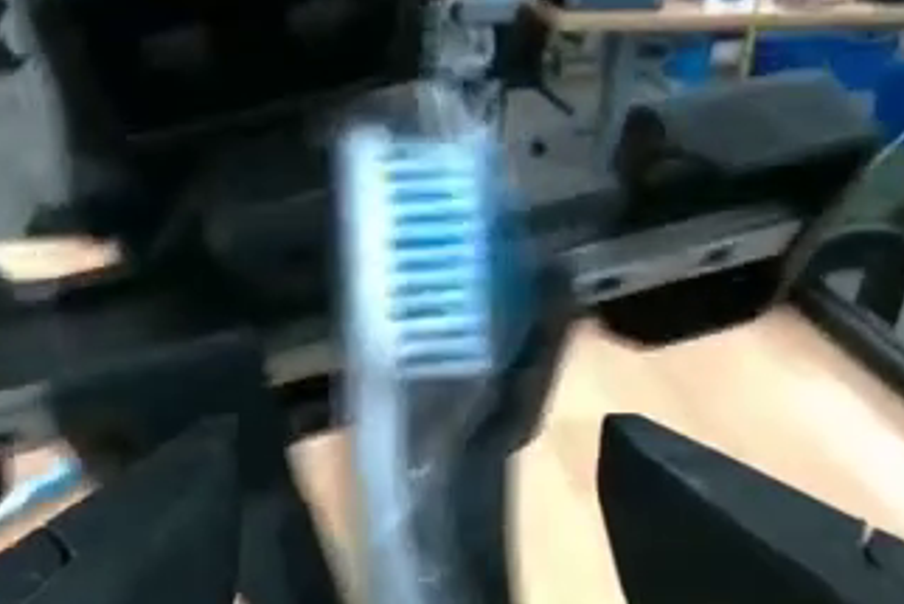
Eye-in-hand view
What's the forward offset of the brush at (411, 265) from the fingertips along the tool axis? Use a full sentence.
The forward offset of the brush at (411, 265) from the gripper's fingertips along the tool axis is 8 mm.
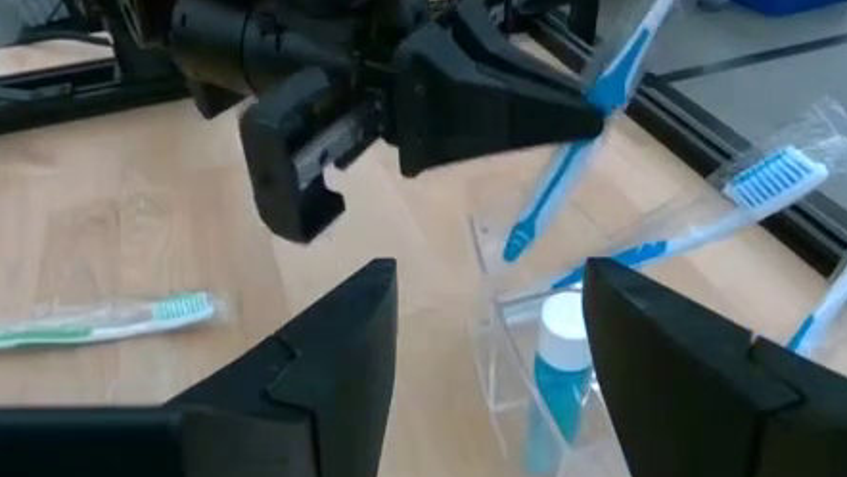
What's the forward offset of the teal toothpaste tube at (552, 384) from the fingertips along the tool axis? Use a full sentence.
The forward offset of the teal toothpaste tube at (552, 384) from the gripper's fingertips along the tool axis is 95 mm.
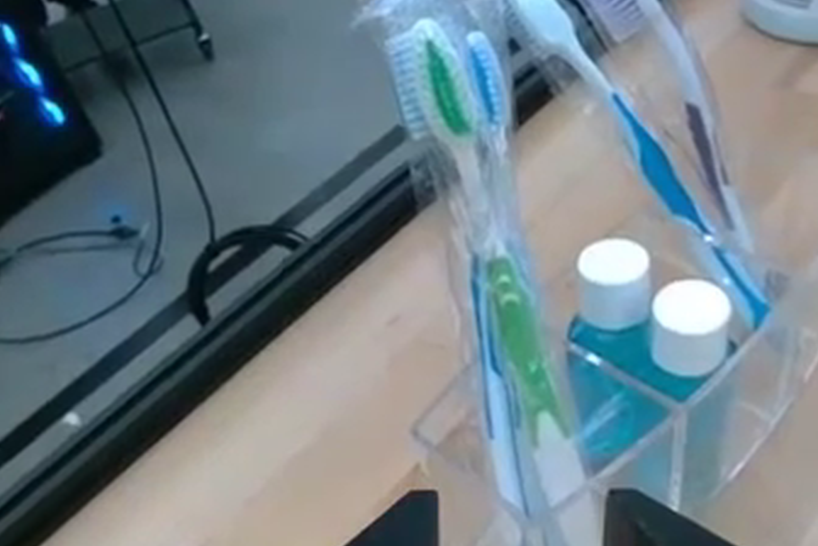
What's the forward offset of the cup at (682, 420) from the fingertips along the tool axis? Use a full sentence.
The forward offset of the cup at (682, 420) from the gripper's fingertips along the tool axis is 119 mm.
